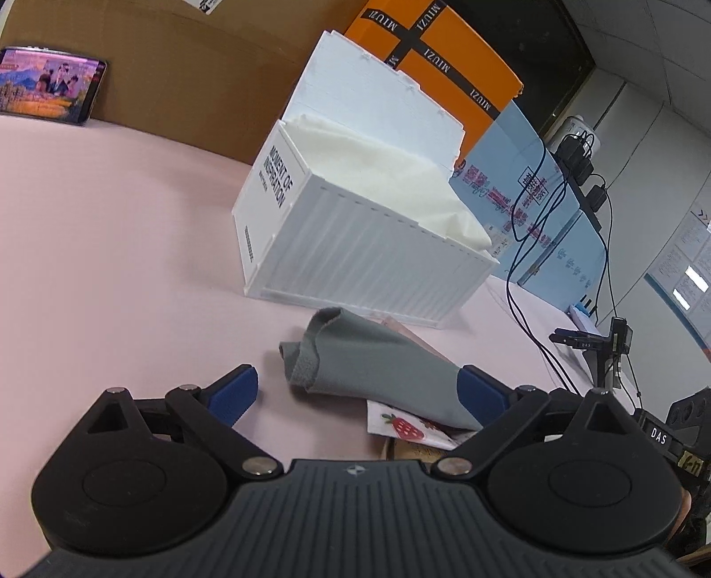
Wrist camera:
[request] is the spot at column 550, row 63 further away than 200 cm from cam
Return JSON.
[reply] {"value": true}
